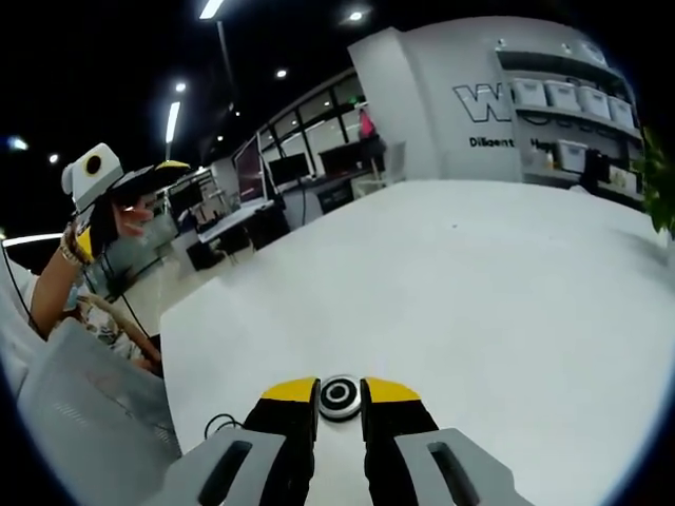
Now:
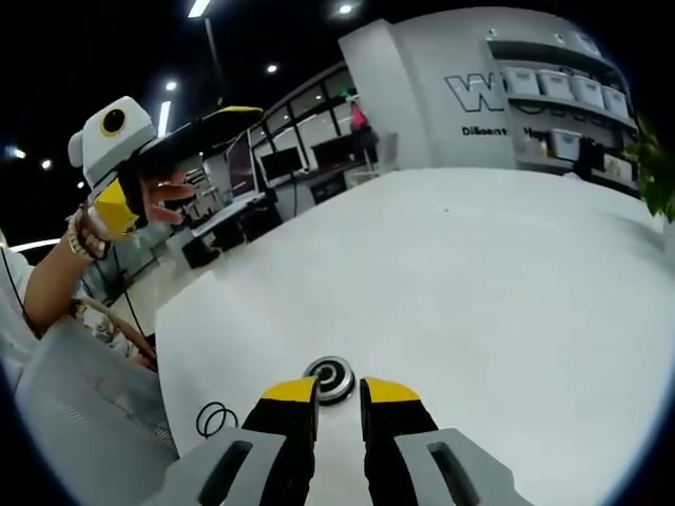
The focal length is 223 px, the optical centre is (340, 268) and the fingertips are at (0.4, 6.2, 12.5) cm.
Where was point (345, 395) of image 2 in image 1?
[357, 412]
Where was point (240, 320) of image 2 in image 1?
[248, 331]
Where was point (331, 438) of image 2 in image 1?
[341, 452]
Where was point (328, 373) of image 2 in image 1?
[340, 392]
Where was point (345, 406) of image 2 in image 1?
[355, 422]
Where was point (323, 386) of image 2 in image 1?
[335, 404]
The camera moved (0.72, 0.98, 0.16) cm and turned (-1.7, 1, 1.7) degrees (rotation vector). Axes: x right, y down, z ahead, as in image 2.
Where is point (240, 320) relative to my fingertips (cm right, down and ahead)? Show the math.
Match in image 1: (248, 331)
Lens distortion: small
Corrected for the turn = (248, 331) rotated by (1.7, -1, -1.7) degrees = (246, 327)
Disparity in y = 327 - 320 = 7 px, too small to triangulate
Depth by eye ≈ 29.6 cm
Right of the camera ≈ -14.5 cm
Down from the camera ≈ 7.7 cm
Offset = (right, down, depth) - fingertips = (-14.5, 7.7, 29.6) - (0.4, 6.2, 12.5) = (-14.9, 1.5, 17.1) cm
Is that point where the fingertips would close? no
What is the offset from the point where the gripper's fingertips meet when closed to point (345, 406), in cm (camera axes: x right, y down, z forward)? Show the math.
Match in image 1: (355, 422)
Lens distortion: significant, but it mostly cancels in the depth
Corrected for the turn = (355, 422) rotated by (1.7, -1, -1.7) degrees = (355, 412)
Disparity in x = 355 - 345 = 10 px
Pixels from centre = 355 - 340 = 15 px
Depth = (focal length × move right - pixels from centre × move ahead) / disparity = (223 × 0.72 - 15 × 0.16) / 10 = (160.56 - 2.4) / 10 = 158.16 / 10 = 15.8 cm
Right of the camera ≈ 0.4 cm
Down from the camera ≈ 11.3 cm
Offset = (right, down, depth) - fingertips = (0.4, 11.3, 15.8) - (0.4, 6.2, 12.5) = (0.0, 5.1, 3.3) cm
Is that point where the fingertips would close? no
